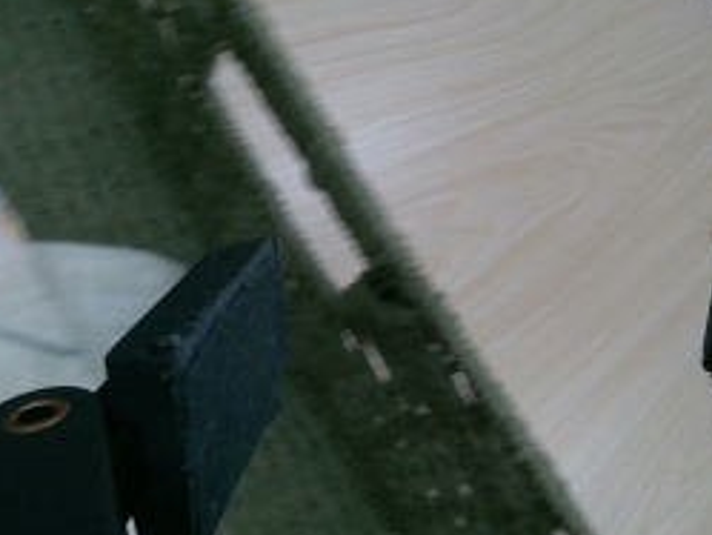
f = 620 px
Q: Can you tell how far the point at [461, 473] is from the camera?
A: approximately 18.2 cm
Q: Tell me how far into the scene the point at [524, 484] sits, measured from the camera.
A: approximately 15.7 cm
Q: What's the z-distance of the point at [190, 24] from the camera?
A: approximately 20.8 cm
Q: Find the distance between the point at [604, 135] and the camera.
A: approximately 39.8 cm
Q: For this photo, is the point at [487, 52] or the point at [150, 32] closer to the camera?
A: the point at [150, 32]
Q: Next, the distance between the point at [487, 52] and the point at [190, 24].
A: approximately 23.0 cm
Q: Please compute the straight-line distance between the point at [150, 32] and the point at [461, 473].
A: approximately 18.7 cm
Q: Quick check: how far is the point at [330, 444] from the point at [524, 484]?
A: approximately 10.8 cm
